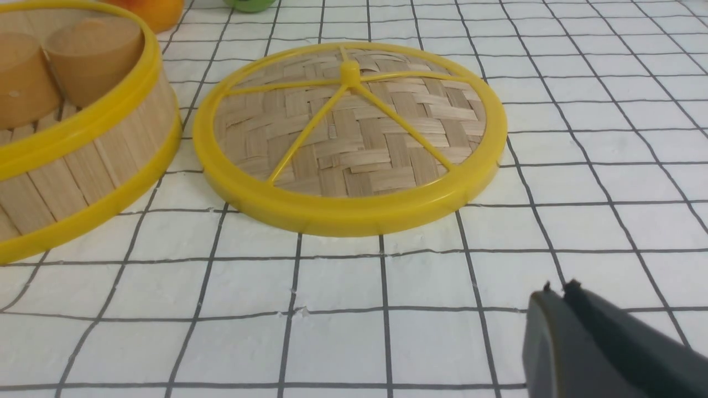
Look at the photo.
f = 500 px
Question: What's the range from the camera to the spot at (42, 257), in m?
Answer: 0.298 m.

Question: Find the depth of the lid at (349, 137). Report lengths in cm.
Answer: 32.8 cm.

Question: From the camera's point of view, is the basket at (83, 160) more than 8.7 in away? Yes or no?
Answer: Yes.

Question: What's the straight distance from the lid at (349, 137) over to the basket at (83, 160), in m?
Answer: 0.158 m.

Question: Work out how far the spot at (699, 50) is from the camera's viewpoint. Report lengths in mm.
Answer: 461 mm.

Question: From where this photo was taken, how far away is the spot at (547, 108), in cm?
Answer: 39.8 cm.

